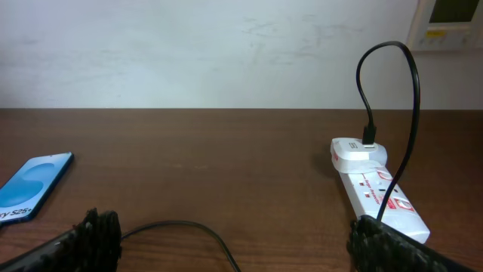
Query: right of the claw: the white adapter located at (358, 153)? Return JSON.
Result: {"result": true}
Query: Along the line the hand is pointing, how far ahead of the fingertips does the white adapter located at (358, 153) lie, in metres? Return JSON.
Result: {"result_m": 0.228}
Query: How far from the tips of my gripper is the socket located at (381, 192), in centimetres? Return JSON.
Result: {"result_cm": 28.9}
